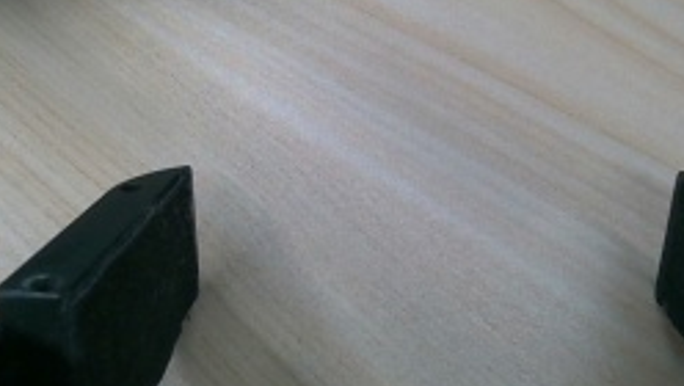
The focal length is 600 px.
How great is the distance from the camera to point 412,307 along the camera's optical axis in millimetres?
103

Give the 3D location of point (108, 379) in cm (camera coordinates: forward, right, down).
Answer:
(6.6, -2.5, 2.0)

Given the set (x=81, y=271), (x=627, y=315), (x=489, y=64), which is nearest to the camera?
(x=81, y=271)

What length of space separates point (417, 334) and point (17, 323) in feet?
0.20

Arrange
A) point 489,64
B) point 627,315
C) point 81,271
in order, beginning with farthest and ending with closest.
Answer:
1. point 489,64
2. point 627,315
3. point 81,271

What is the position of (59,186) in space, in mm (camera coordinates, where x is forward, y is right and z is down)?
(115, -53, -1)

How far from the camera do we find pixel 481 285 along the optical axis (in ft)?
0.34

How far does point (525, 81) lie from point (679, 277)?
2.14 inches

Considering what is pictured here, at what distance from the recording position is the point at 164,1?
0.13 m

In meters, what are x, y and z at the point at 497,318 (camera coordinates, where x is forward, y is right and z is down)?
(0.102, 0.027, 0.021)

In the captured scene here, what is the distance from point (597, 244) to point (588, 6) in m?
0.06

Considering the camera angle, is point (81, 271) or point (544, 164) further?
point (544, 164)

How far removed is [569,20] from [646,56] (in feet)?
0.06

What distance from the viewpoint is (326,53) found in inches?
4.98

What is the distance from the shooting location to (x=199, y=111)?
0.398 feet

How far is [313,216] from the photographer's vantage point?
11.1cm

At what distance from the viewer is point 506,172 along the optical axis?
11.4 cm

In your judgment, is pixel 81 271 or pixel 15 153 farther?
pixel 15 153

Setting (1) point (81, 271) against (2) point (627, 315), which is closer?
(1) point (81, 271)

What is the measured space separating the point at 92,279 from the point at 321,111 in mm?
67

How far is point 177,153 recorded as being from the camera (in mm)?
117

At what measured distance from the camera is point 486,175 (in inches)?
4.47
